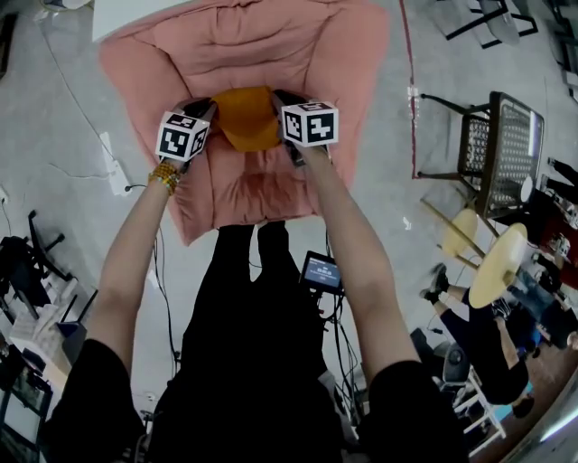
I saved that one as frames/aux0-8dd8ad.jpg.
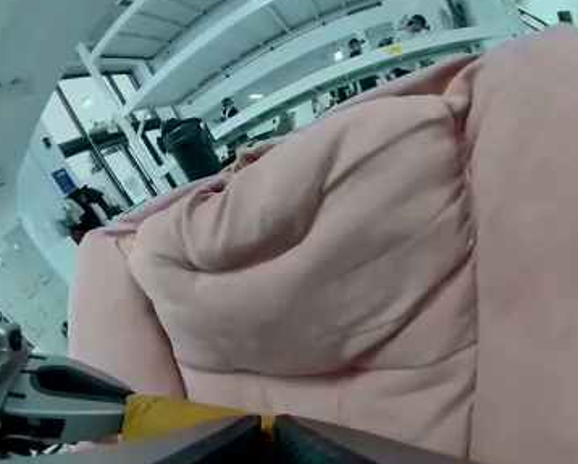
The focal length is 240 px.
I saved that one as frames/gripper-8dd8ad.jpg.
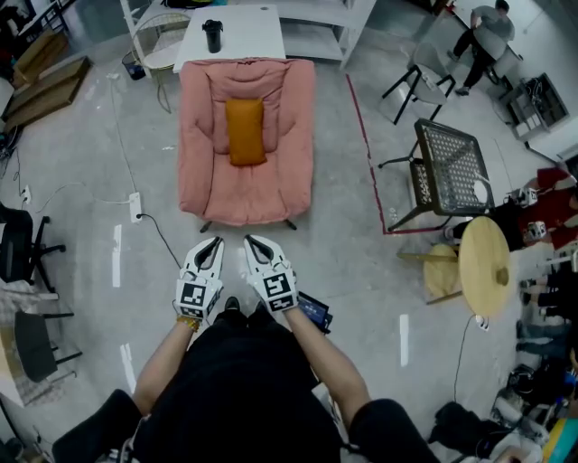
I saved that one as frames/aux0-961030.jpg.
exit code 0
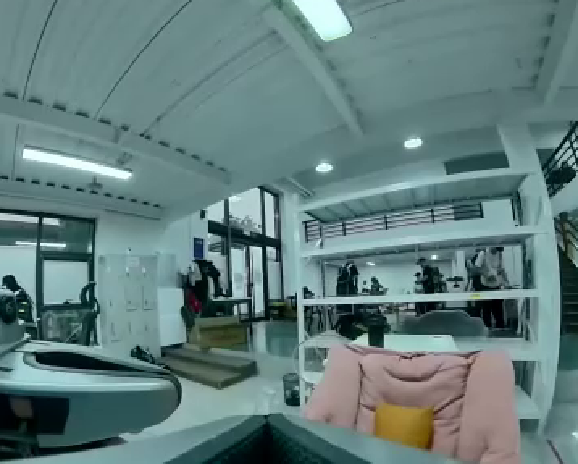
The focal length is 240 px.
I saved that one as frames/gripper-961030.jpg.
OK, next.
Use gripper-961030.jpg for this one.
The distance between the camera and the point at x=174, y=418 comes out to 170.7 centimeters.
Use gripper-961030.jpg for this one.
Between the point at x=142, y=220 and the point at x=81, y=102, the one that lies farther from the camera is the point at x=142, y=220.
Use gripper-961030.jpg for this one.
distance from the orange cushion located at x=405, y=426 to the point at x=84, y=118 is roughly 341.9 centimeters
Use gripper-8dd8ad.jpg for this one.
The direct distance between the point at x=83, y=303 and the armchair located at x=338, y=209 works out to 35.8 centimeters.
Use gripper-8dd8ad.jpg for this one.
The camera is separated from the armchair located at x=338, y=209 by 17.6 centimeters.
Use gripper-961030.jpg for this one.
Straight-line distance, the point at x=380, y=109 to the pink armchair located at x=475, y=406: 284.6 centimeters.
